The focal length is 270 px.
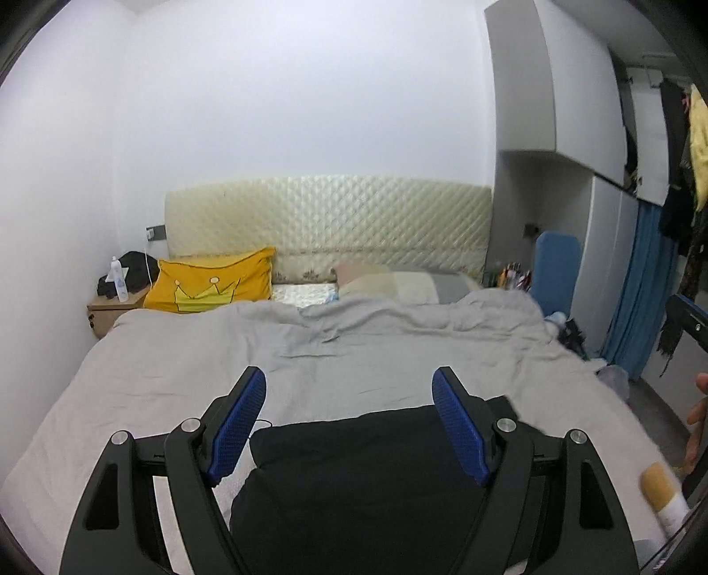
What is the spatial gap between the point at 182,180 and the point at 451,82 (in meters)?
1.567

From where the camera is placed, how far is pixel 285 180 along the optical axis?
118.3cm

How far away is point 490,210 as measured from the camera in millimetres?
1325

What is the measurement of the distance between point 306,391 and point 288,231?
0.845 m

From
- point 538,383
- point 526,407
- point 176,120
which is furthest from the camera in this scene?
point 176,120

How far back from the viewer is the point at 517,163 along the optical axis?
123.1cm

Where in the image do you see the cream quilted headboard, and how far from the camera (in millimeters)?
(328, 221), 1279 millimeters

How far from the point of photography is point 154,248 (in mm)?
1296

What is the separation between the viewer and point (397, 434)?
0.380 m

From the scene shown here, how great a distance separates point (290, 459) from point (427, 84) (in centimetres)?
166.1

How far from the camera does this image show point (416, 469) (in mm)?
310

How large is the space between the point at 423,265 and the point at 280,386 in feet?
3.300

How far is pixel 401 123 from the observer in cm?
118.3

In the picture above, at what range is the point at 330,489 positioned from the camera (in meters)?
0.292

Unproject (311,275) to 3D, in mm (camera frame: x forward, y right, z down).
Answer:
(1349, -189, -106)

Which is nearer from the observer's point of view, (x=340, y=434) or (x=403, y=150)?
(x=340, y=434)

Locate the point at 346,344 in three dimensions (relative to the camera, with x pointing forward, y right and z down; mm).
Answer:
(843, -10, 147)

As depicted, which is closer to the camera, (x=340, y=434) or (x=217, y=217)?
(x=340, y=434)
